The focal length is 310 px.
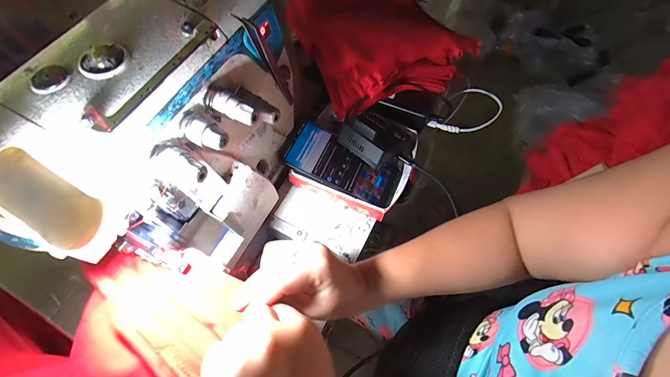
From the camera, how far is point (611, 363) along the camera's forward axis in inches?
6.95

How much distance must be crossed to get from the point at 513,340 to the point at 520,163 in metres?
1.180

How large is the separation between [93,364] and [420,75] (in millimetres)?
472

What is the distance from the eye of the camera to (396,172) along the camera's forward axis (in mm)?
445

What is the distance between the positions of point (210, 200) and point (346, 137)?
0.196m

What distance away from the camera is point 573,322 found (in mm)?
201

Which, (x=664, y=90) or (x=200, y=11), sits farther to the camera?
(x=664, y=90)

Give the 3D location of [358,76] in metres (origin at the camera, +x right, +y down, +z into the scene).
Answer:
(0.029, -0.139, 0.382)

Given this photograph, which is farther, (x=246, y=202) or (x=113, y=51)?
(x=246, y=202)

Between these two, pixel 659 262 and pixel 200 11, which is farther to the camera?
pixel 200 11

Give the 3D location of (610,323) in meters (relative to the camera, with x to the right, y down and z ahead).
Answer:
(0.162, 0.080, 0.181)

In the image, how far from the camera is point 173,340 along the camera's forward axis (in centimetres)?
22.0

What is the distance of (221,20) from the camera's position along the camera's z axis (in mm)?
261

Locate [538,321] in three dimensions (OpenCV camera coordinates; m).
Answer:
(0.151, 0.099, 0.227)

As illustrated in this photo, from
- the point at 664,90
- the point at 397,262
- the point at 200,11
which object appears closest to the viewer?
the point at 200,11

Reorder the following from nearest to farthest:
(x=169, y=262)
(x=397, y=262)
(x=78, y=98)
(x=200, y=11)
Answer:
1. (x=78, y=98)
2. (x=200, y=11)
3. (x=169, y=262)
4. (x=397, y=262)

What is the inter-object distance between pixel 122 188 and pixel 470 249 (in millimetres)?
316

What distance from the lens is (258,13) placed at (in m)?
0.287

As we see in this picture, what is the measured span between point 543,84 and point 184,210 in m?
1.643

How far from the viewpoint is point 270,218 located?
427 millimetres

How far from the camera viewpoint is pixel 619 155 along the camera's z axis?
1.463 ft

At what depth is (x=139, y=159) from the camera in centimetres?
22.8

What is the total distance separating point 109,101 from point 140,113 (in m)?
0.020
